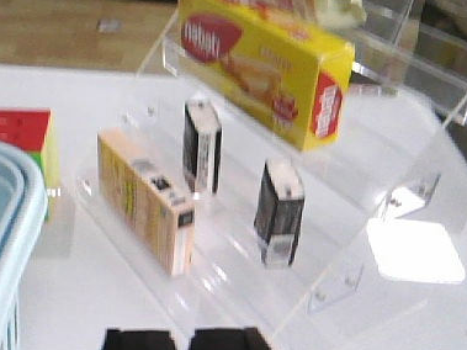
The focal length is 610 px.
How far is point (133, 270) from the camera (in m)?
0.589
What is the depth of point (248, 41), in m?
0.506
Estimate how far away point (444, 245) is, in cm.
64.3
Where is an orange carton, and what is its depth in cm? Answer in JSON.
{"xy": [282, 68], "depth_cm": 47.9}
